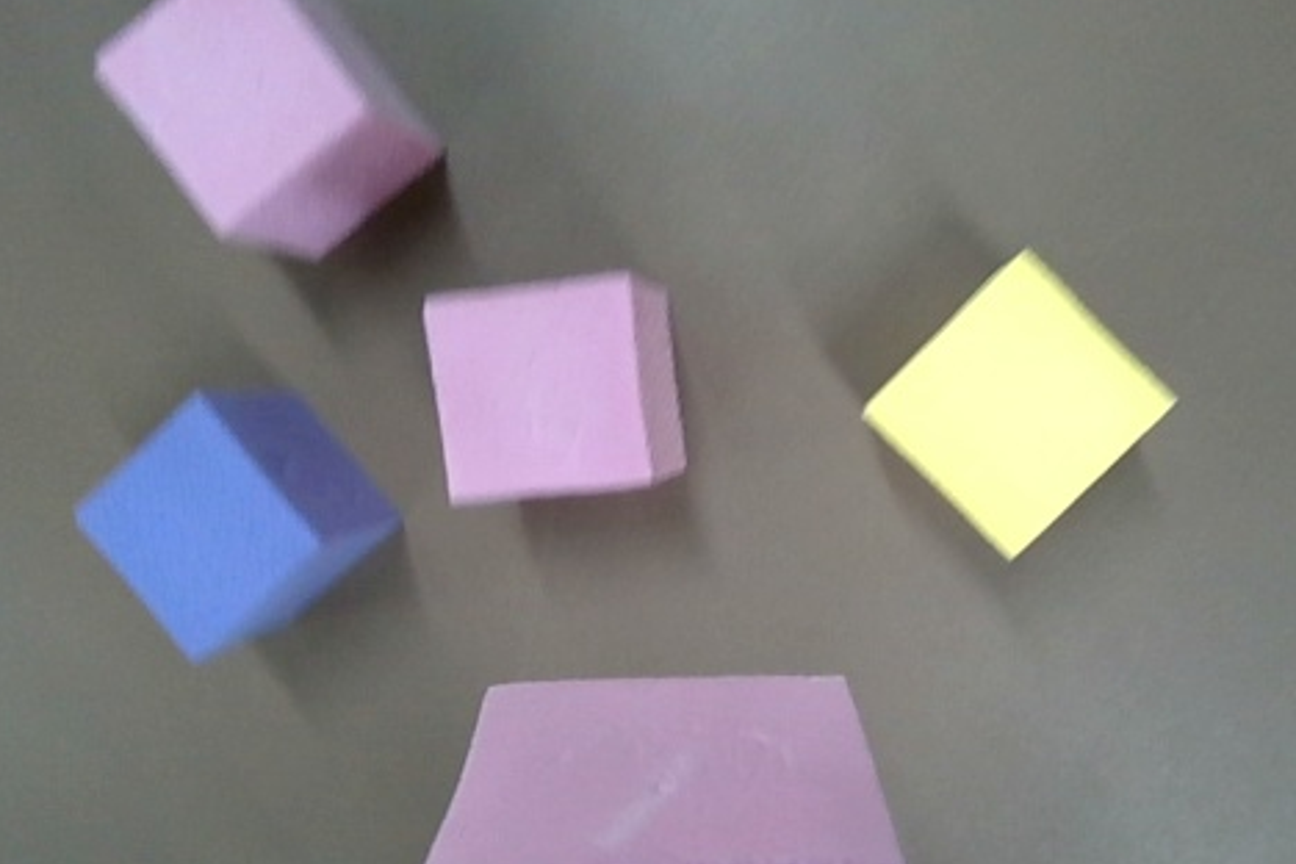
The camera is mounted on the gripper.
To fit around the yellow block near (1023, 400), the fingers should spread 6.2 centimetres.
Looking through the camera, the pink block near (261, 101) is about 31.1 centimetres away.
